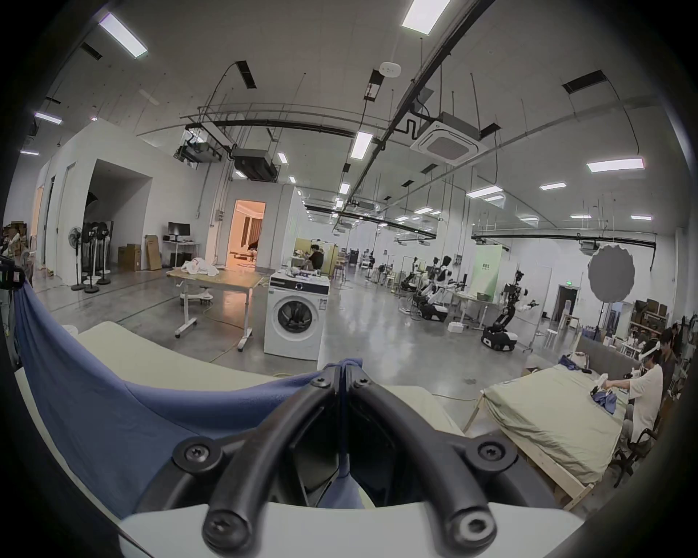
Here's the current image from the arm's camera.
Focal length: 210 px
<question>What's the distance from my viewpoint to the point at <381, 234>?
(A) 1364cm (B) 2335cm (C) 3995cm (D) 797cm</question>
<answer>D</answer>
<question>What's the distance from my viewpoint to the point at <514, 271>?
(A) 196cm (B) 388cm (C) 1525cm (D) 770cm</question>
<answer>B</answer>
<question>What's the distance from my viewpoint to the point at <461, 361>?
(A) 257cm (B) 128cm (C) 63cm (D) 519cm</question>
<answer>A</answer>
